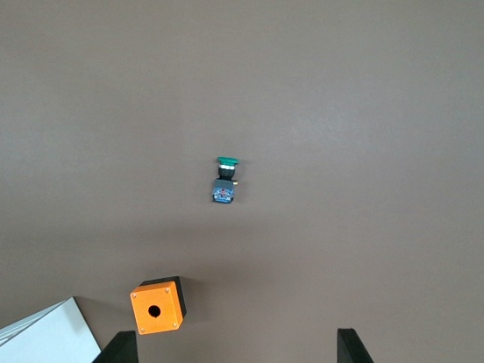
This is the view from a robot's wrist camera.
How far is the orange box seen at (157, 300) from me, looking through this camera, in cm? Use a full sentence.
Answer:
From where the picture was taken, the orange box seen at (157, 300) is about 58.5cm away.
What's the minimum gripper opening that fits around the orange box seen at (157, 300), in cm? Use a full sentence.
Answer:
Edge to edge, the orange box seen at (157, 300) spans 8.7cm.
